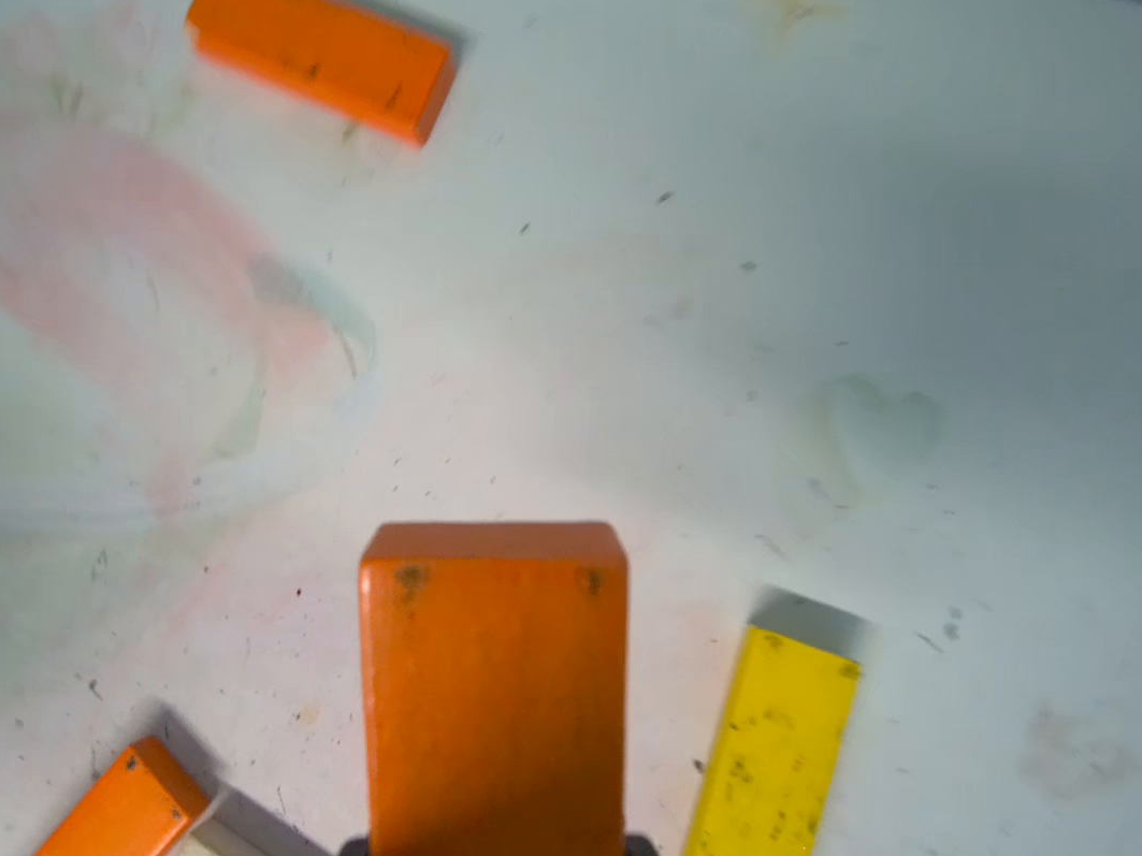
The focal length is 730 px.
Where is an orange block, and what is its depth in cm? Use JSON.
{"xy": [495, 608], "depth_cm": 7.6}
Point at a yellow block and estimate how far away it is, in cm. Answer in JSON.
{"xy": [796, 684], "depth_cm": 20.3}
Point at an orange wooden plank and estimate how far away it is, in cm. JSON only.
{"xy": [359, 62], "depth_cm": 24.4}
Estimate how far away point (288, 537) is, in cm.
24.0
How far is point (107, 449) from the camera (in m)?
0.252
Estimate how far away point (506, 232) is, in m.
0.247
